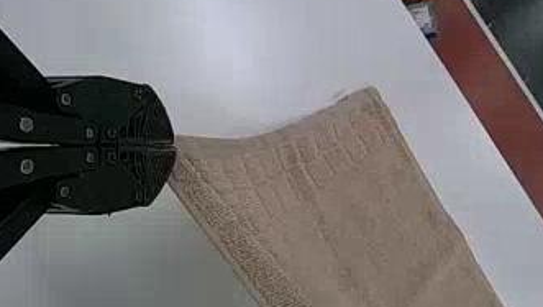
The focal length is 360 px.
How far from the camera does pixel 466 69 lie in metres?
2.231

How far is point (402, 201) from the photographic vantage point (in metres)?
0.406

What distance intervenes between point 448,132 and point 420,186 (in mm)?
120

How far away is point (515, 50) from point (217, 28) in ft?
10.630

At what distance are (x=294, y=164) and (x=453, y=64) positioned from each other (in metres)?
2.207

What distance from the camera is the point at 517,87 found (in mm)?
2529

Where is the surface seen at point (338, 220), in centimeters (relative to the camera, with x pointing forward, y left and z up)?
(36.2, -6.9, -6.9)

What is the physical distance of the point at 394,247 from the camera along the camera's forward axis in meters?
0.380

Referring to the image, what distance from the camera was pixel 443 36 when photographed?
221.5 cm

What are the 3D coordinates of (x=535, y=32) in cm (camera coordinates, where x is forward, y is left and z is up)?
(314.6, -248.7, 114.3)

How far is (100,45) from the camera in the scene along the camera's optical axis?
0.307 meters

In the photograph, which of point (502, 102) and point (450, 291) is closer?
point (450, 291)

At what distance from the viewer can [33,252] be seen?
0.251 meters

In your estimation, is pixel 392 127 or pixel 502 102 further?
pixel 502 102

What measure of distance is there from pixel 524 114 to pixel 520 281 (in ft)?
8.240

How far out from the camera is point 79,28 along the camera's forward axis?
0.303 m

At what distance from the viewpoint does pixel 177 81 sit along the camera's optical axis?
32.9cm

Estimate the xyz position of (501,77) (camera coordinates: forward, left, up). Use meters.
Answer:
(2.447, -1.662, 0.546)

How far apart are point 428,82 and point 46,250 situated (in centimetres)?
49.3

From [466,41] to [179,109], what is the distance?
8.531 ft

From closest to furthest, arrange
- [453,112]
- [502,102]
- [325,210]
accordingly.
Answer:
[325,210]
[453,112]
[502,102]

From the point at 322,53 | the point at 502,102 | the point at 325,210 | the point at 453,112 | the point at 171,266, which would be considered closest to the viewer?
the point at 171,266

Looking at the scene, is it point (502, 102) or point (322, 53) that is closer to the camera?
point (322, 53)
